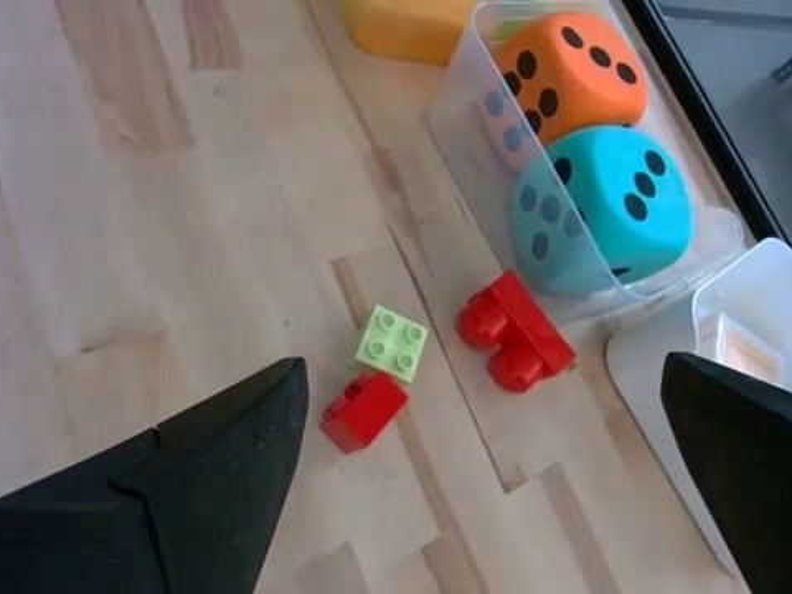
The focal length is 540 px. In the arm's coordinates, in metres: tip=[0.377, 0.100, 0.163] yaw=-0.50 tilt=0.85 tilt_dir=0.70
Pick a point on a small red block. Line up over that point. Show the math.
Small red block: at (360, 413)
Where the gripper would land: (329, 469)
Gap right in the image ~ 0.006 m
Gap up in the image ~ 0.022 m
Image right, in the arm's axes = (cos(yaw), sin(yaw)) = (cos(-0.50), sin(-0.50)) = (0.878, -0.479)
Image up, in the arm's axes = (-sin(yaw), cos(yaw)) = (0.479, 0.878)
Move = gap right * image right + gap up * image up = 0.006 * (0.878, -0.479) + 0.022 * (0.479, 0.878) = (0.016, 0.016) m
Goal = tip + move = (0.377, 0.100) + (0.016, 0.016) = (0.393, 0.116) m
Distance to move = sqrt(0.016**2 + 0.016**2) = 0.023 m
Lined up before moving (within 0.02 m)? 0.023 >= 0.02, so no
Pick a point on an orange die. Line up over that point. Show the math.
Orange die: at (570, 65)
Where the gripper would land: (329, 469)
Gap right in the image ~ 0.105 m
Gap up in the image ~ 0.228 m
Image right, in the arm's axes = (cos(yaw), sin(yaw)) = (cos(-0.50), sin(-0.50)) = (0.878, -0.479)
Image up, in the arm's axes = (-sin(yaw), cos(yaw)) = (0.479, 0.878)
Move = gap right * image right + gap up * image up = 0.105 * (0.878, -0.479) + 0.228 * (0.479, 0.878) = (0.201, 0.150) m
Goal = tip + move = (0.377, 0.100) + (0.201, 0.150) = (0.578, 0.250) m
Distance to move = sqrt(0.201**2 + 0.150**2) = 0.251 m
Lined up before moving (within 0.02 m)? 0.251 >= 0.02, so no
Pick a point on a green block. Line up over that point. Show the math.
Green block: at (393, 337)
Where the gripper would land: (329, 469)
Gap right in the image ~ 0.023 m
Gap up in the image ~ 0.064 m
Image right, in the arm's axes = (cos(yaw), sin(yaw)) = (cos(-0.50), sin(-0.50)) = (0.878, -0.479)
Image up, in the arm's axes = (-sin(yaw), cos(yaw)) = (0.479, 0.878)
Move = gap right * image right + gap up * image up = 0.023 * (0.878, -0.479) + 0.064 * (0.479, 0.878) = (0.051, 0.045) m
Goal = tip + move = (0.377, 0.100) + (0.051, 0.045) = (0.428, 0.145) m
Distance to move = sqrt(0.051**2 + 0.045**2) = 0.068 m
Lined up before moving (within 0.02 m)? 0.068 >= 0.02, so no
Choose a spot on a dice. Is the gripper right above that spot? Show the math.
Dice: at (624, 200)
Where the gripper would land: (329, 469)
Gap right in the image ~ 0.133 m
Gap up in the image ~ 0.141 m
Image right, in the arm's axes = (cos(yaw), sin(yaw)) = (cos(-0.50), sin(-0.50)) = (0.878, -0.479)
Image up, in the arm's axes = (-sin(yaw), cos(yaw)) = (0.479, 0.878)
Move = gap right * image right + gap up * image up = 0.133 * (0.878, -0.479) + 0.141 * (0.479, 0.878) = (0.184, 0.060) m
Goal = tip + move = (0.377, 0.100) + (0.184, 0.060) = (0.561, 0.160) m
Distance to move = sqrt(0.184**2 + 0.060**2) = 0.194 m
Lined up (within 0.02 m)? 0.194 >= 0.02, so no
